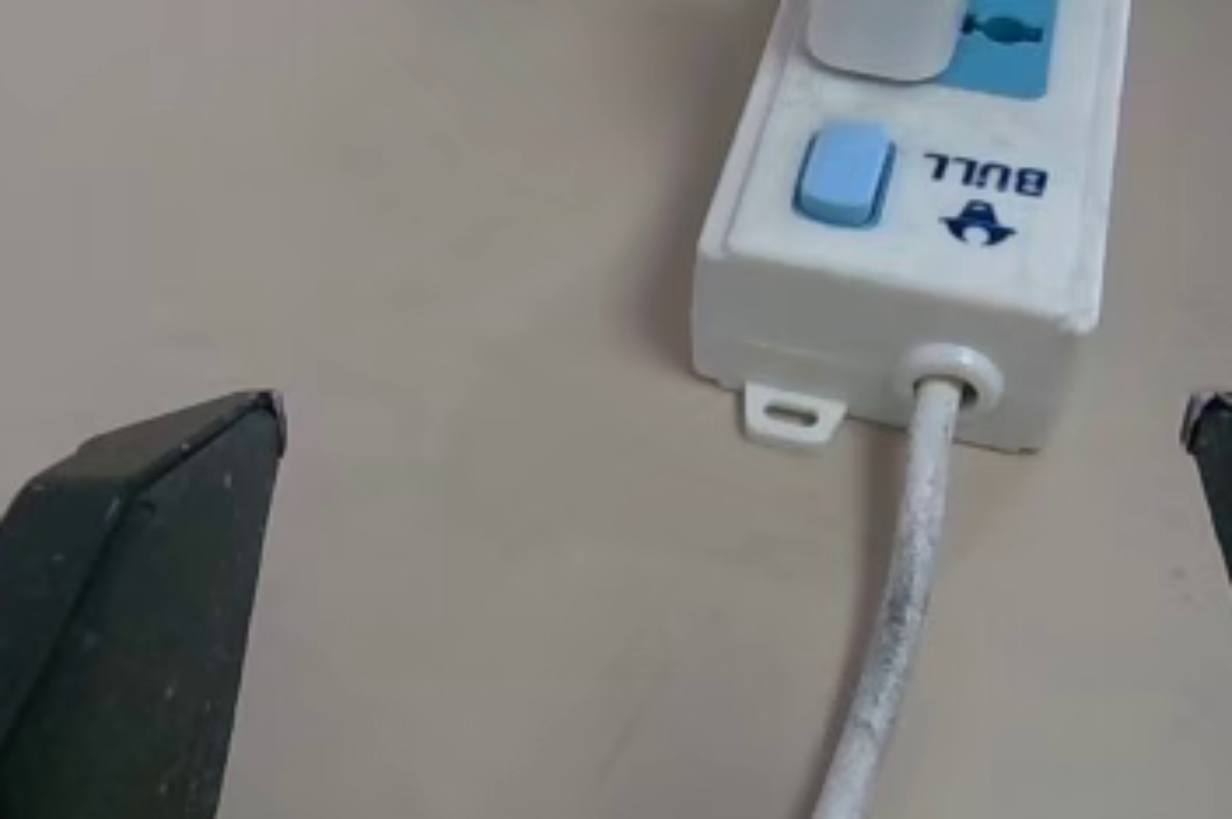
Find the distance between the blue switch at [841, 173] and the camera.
203 millimetres
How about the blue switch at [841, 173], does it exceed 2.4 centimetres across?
no
